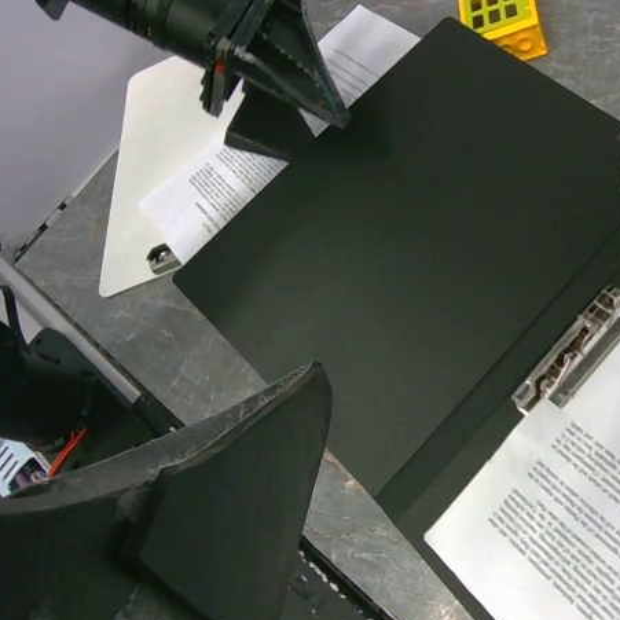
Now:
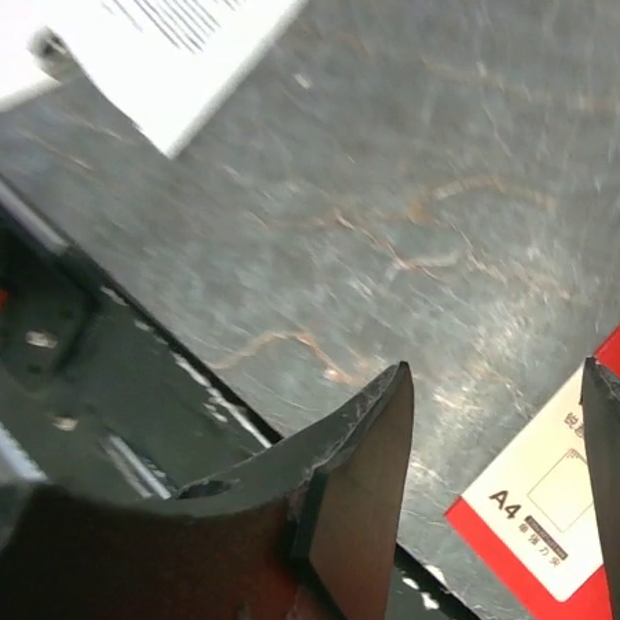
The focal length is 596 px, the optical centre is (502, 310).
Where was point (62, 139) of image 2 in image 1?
[152, 316]
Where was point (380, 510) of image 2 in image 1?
on the gripper
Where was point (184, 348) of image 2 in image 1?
hidden
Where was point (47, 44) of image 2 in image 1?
[157, 252]
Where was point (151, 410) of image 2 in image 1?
hidden
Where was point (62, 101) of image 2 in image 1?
[159, 290]
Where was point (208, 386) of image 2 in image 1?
hidden
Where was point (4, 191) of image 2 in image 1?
[97, 356]
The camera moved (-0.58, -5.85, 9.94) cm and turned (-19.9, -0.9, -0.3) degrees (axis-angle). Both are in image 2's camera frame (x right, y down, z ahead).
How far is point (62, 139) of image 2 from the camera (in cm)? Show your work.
Match in image 1: (152, 316)
Lens distortion: small
Corrected for the turn = (152, 316) rotated by (19.9, 0.9, 0.3) degrees = (145, 100)
Shift in x = 145 - 62 = 83 px
Pixels from centre = 145 - 502 = -357 px
Depth = (focal length × move right - pixels from centre × move ahead) / shift = (596 × (-0.58) - (-357) × 9.94) / 83 = (-345.68 - (-3548.58)) / 83 = 3202.9 / 83 = 38.6 cm
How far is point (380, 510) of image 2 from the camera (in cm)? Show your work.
Match in image 1: it moves with the camera, so can't triangulate
Estimated depth ≈ 10.6 cm
